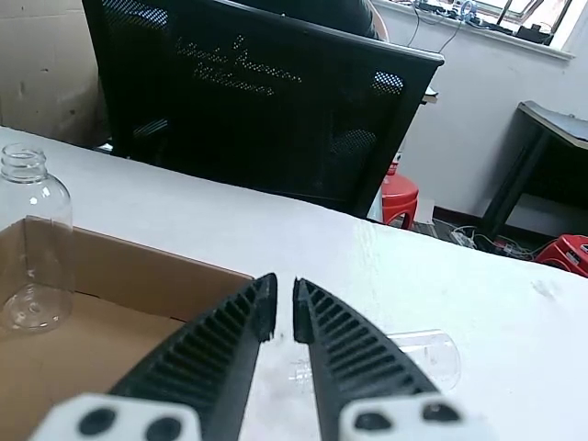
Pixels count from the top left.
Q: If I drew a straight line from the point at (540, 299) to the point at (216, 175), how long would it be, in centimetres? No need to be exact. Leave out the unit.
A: 44
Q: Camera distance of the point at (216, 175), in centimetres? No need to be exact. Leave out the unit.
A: 63
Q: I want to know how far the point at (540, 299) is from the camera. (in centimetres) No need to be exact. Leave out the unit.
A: 40
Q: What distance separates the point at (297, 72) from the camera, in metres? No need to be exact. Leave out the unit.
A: 0.52
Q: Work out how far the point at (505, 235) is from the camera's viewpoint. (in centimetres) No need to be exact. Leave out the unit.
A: 190
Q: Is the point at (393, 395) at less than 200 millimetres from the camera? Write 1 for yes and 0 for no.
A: 1
